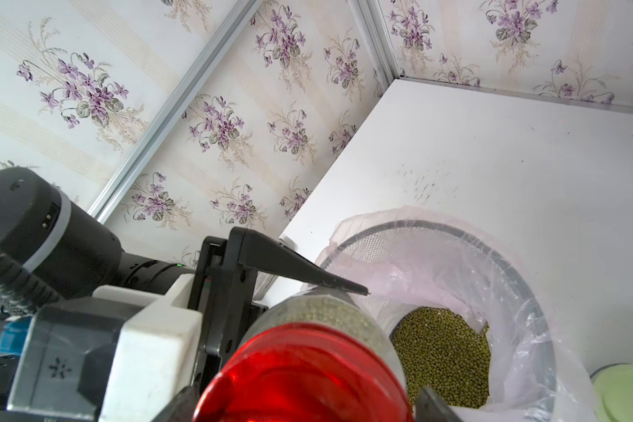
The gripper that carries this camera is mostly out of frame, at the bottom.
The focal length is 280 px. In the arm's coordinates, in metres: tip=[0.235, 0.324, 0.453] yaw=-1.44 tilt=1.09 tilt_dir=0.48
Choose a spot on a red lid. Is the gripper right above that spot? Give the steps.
Red lid: pixel (261, 420)
Spot straight below the gripper: (465, 415)
Gap right in the image: about 0.002 m
Gap up in the image: about -0.005 m
Image right, in the arm's axes = (cos(yaw), sin(yaw)) = (cos(-1.44), sin(-1.44)) = (0.130, -0.991)
Image up, in the arm's axes = (-sin(yaw), cos(yaw)) = (0.991, 0.130)
Move = gap right * image right + gap up * image up = 0.002 * (0.130, -0.991) + (-0.005) * (0.991, 0.130) = (-0.005, -0.003) m
Goal = tip + move = (0.235, 0.324) + (-0.005, -0.003) = (0.230, 0.321) m
Distance to move = sqrt((-0.005)^2 + (-0.003)^2) = 0.006 m
Lined up (within 0.02 m)? 0.006 < 0.02, so yes
